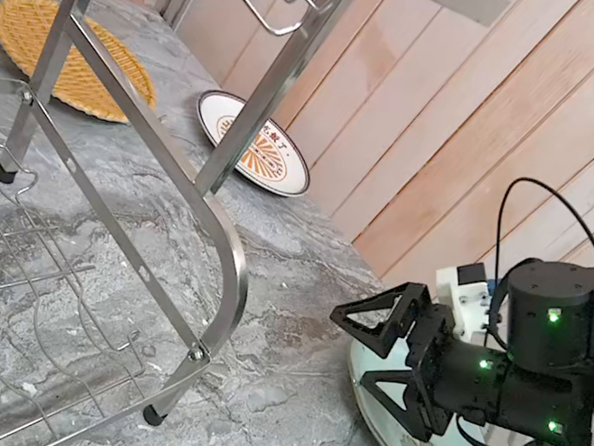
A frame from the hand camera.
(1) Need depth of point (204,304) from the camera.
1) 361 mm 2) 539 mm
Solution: 2) 539 mm
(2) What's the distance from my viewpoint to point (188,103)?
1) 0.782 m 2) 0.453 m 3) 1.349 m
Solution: 1) 0.782 m
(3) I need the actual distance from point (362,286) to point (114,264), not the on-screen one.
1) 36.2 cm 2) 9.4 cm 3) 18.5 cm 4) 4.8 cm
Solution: 1) 36.2 cm
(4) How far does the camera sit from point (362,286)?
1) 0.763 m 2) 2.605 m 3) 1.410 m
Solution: 1) 0.763 m
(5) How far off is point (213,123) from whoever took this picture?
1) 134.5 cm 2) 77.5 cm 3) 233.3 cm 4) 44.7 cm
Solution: 2) 77.5 cm
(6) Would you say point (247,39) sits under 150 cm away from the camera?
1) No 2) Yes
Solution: 2) Yes
